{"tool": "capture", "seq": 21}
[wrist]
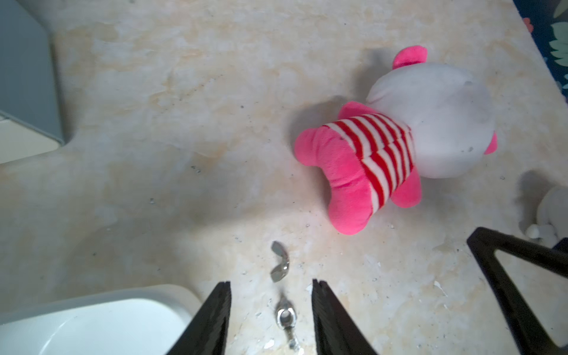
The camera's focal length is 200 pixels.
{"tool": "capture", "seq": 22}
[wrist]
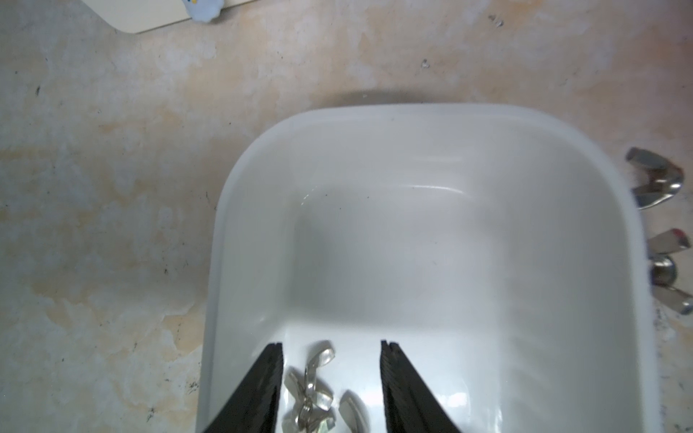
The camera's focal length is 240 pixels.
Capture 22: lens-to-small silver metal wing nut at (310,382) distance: 6.0 in
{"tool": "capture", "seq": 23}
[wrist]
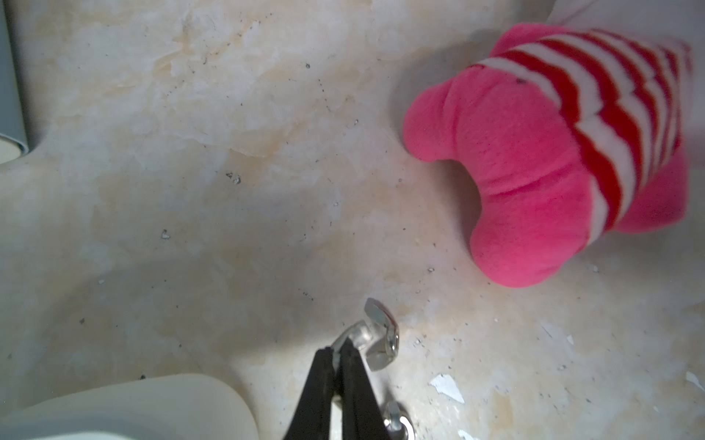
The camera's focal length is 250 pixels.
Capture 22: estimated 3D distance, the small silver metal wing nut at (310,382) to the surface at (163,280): 4.9 in
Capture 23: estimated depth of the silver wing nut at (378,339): 5.6 in
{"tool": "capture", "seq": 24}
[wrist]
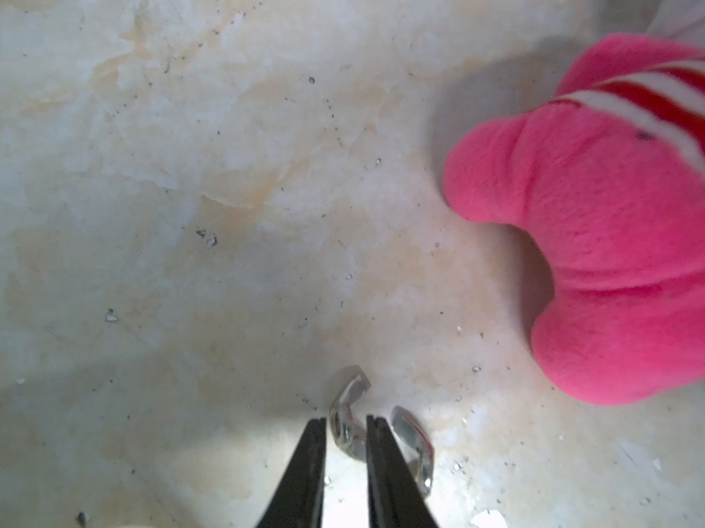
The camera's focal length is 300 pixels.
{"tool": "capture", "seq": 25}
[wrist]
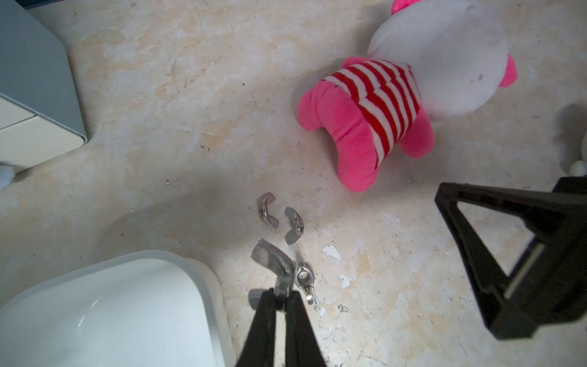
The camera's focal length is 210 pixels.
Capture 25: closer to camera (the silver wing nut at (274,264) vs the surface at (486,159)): The silver wing nut at (274,264)
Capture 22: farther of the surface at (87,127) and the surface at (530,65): The surface at (87,127)
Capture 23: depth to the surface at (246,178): 6.2 in
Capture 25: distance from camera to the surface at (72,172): 9.0 in
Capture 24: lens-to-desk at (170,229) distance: 5.3 in
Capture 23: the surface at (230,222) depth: 6.0 in
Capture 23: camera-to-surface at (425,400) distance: 5.5 in
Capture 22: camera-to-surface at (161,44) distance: 7.9 in
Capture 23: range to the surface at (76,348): 5.6 in
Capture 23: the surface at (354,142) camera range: 6.3 in
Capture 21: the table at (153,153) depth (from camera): 8.3 in
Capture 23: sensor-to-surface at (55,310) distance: 5.8 in
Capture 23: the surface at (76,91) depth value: 6.5 in
